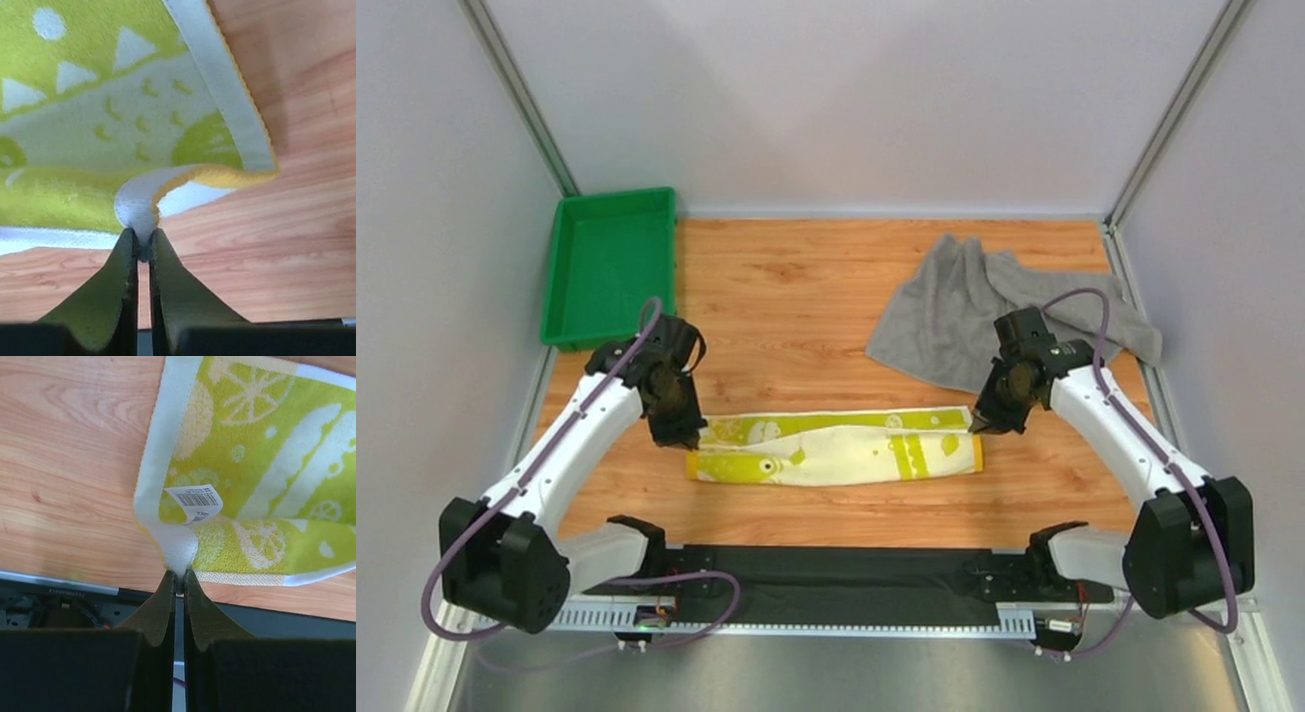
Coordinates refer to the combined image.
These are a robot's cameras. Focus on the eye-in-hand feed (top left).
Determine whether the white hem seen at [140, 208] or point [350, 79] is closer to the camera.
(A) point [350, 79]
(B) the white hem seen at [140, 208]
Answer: B
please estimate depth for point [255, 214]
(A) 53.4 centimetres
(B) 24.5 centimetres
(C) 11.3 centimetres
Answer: B
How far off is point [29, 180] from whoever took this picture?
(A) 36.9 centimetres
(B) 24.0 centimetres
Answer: B
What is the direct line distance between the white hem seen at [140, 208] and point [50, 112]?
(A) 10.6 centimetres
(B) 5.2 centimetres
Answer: A
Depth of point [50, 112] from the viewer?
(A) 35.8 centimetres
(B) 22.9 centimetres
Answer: B
